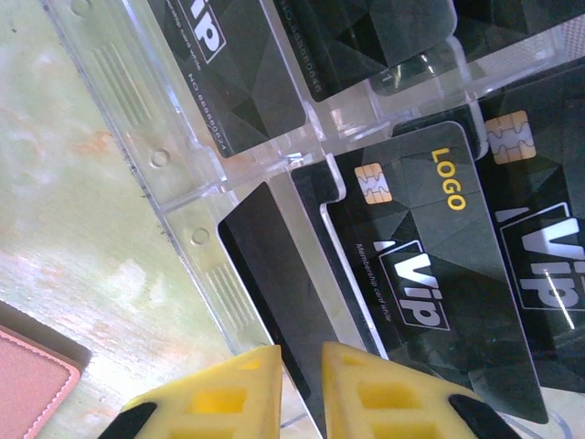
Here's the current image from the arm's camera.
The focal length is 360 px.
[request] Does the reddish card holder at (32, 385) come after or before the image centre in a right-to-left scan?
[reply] After.
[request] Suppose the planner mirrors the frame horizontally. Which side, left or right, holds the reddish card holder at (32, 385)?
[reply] Right.
